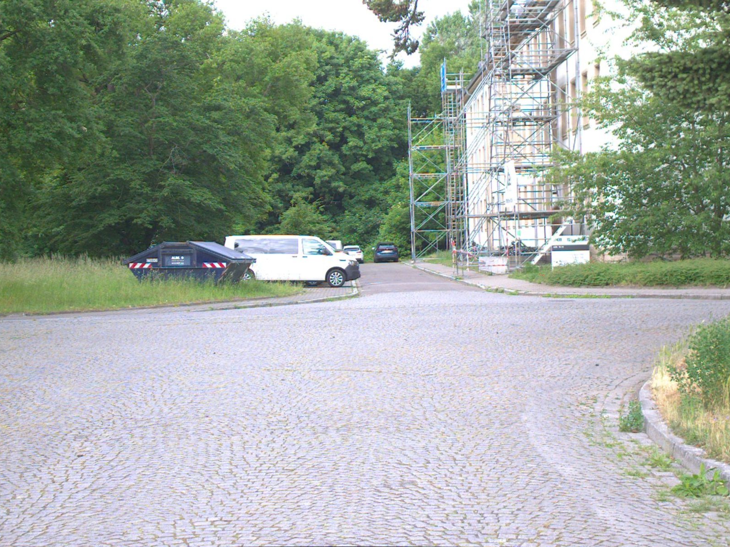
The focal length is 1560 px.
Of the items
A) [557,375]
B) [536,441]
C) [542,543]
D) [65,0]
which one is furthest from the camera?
[65,0]

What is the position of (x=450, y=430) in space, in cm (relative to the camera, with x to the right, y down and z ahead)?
(71, 131, 1311)

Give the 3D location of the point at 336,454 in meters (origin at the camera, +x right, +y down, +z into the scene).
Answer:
(-0.22, 1.35, 11.77)

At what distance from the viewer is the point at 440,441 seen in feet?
41.0

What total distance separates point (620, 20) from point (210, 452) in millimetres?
44830

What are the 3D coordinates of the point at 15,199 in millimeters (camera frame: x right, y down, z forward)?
(-13482, -2838, 60158)

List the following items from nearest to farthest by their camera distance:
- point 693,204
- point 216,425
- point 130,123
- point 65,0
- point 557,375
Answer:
point 216,425 → point 557,375 → point 693,204 → point 65,0 → point 130,123

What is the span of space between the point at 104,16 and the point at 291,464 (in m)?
50.7

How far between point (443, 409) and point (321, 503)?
5271mm

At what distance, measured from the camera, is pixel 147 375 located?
1932 cm

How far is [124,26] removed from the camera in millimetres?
59249

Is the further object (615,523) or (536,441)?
(536,441)

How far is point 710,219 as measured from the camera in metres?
44.8

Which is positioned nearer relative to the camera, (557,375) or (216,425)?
(216,425)

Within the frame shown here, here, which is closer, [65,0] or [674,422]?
[674,422]

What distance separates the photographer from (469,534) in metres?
8.49

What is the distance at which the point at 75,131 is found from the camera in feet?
193

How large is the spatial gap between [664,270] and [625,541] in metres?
36.0

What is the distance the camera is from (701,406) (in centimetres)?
1188

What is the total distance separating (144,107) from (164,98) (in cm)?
172

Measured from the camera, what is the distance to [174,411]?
599 inches

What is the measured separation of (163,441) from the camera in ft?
42.0

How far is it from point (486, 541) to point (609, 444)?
165 inches
